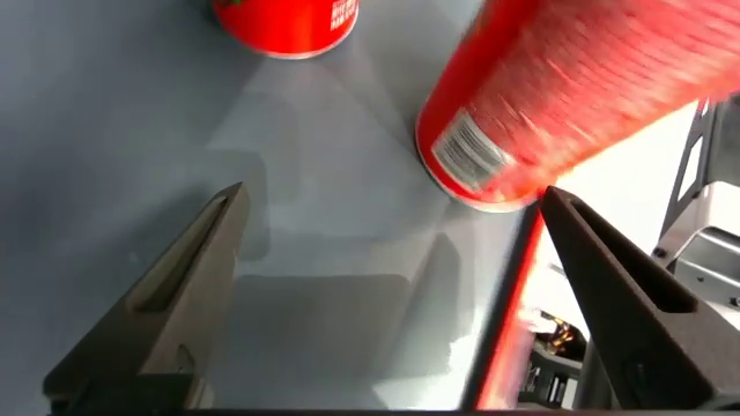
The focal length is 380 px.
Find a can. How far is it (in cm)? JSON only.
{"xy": [291, 29], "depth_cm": 15.5}
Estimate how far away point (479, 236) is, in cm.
16.4
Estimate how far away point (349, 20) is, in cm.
17.0
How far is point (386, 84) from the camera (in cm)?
17.8
